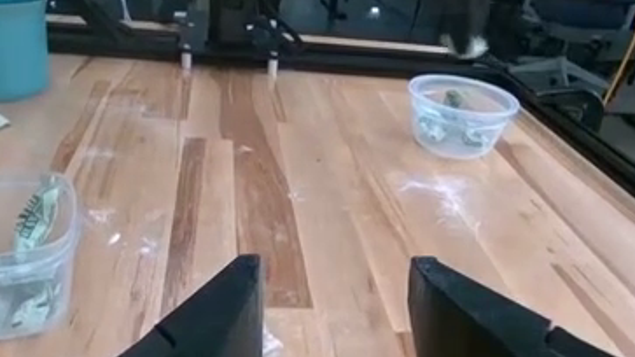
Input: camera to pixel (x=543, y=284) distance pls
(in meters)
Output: 0.389 m
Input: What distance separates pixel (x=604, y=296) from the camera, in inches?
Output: 15.2 in
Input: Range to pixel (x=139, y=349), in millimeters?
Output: 68 mm
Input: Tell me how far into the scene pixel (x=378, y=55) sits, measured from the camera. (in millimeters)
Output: 805 mm
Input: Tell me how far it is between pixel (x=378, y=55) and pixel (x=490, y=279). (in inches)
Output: 19.1 in
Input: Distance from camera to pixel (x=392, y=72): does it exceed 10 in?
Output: Yep
